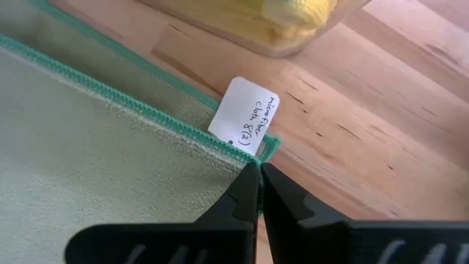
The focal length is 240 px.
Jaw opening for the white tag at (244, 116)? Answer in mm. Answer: 37 millimetres
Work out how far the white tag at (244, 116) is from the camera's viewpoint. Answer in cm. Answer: 16.6 centimetres
